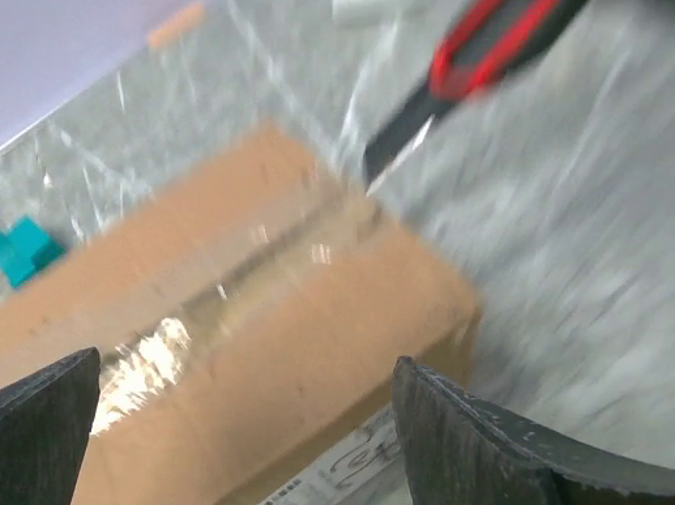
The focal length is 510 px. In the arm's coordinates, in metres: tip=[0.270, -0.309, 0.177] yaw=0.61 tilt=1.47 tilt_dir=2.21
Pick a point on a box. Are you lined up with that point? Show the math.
Box: at (250, 308)
Where the gripper would land if lowered straight down: (284, 427)
Error right in the image ≈ -0.015 m
Error up in the image ≈ 0.054 m
Image right, in the arm's axes = (cos(yaw), sin(yaw)) = (cos(0.61), sin(0.61)) = (0.820, 0.573)
Image up, in the arm's axes = (-sin(yaw), cos(yaw)) = (-0.573, 0.820)
Move = error right · image right + error up · image up = -0.015 · (0.820, 0.573) + 0.054 · (-0.573, 0.820) = (-0.043, 0.036) m
New position = tip + move = (0.270, -0.309) + (-0.043, 0.036) = (0.227, -0.273) m
Length of the move = √((-0.043)² + 0.036²) = 0.056 m
Lined up (within 0.02 m)? 0.056 ≥ 0.02, so no
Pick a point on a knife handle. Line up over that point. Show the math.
Knife handle: at (508, 26)
Where the gripper would land if lowered straight down: (284, 427)
Error right in the image ≈ 0.095 m
Error up in the image ≈ 0.107 m
Image right, in the arm's axes = (cos(yaw), sin(yaw)) = (cos(0.61), sin(0.61)) = (0.820, 0.573)
Image up, in the arm's axes = (-sin(yaw), cos(yaw)) = (-0.573, 0.820)
Move = error right · image right + error up · image up = 0.095 · (0.820, 0.573) + 0.107 · (-0.573, 0.820) = (0.017, 0.142) m
New position = tip + move = (0.270, -0.309) + (0.017, 0.142) = (0.287, -0.167) m
Length of the move = √(0.017² + 0.142²) = 0.143 m
Already lined up (within 0.02 m)? 0.143 ≥ 0.02, so no
